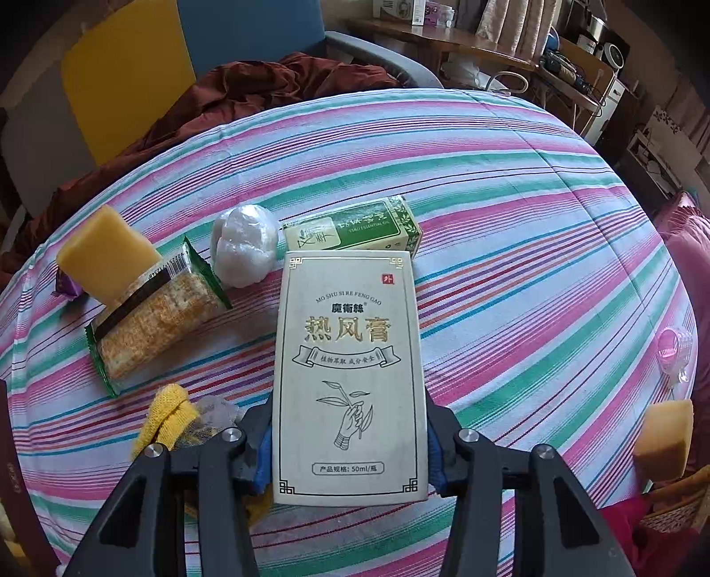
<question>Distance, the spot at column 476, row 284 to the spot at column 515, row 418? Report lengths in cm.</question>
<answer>8.6 cm.</answer>
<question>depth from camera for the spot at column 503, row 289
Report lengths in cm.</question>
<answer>15.7 cm.</answer>
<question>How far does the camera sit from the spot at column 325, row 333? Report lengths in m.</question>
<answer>0.099 m.</answer>
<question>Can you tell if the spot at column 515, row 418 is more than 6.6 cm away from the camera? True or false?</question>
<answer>True.</answer>
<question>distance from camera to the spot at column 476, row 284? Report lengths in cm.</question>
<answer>15.9 cm.</answer>
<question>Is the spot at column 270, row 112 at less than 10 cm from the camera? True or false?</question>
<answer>False.</answer>
